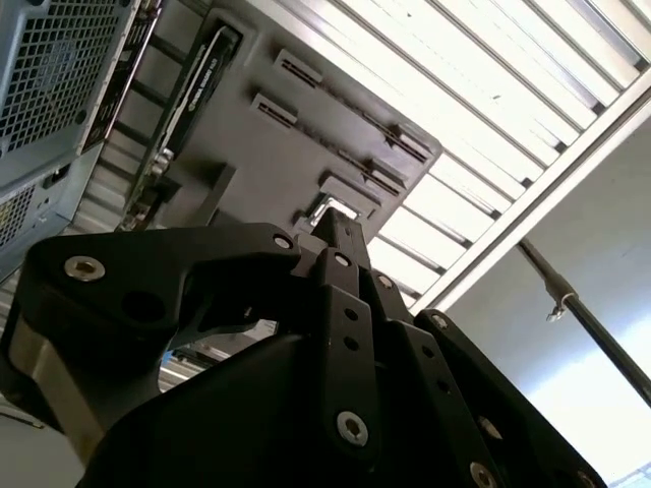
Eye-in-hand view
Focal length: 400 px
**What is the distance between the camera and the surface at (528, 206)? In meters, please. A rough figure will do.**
0.39 m from the camera.

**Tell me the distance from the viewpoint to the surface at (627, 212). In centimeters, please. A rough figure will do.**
The surface at (627, 212) sits about 123 cm away.

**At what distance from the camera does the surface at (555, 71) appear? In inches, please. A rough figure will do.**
Approximately 13 in.

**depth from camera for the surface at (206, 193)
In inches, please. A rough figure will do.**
It's about 14 in away.

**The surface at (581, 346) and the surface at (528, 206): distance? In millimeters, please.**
About 1481 mm, straight-line.

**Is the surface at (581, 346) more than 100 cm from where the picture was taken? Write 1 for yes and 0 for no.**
1

